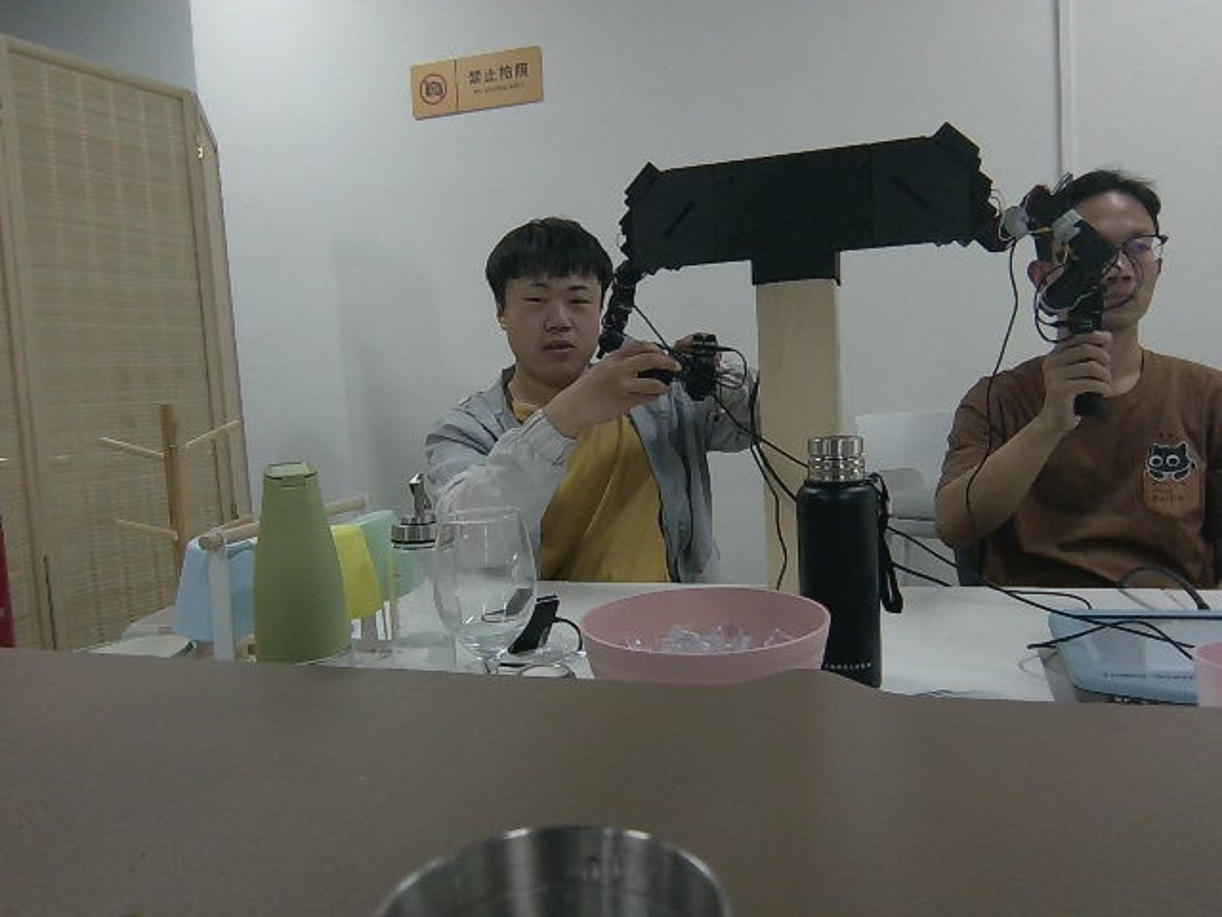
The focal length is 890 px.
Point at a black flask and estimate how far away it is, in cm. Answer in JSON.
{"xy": [837, 501], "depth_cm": 76.2}
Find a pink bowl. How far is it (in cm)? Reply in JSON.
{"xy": [760, 612], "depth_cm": 76.7}
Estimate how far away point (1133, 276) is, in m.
1.281
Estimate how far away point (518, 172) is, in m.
2.533
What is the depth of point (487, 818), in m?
0.380
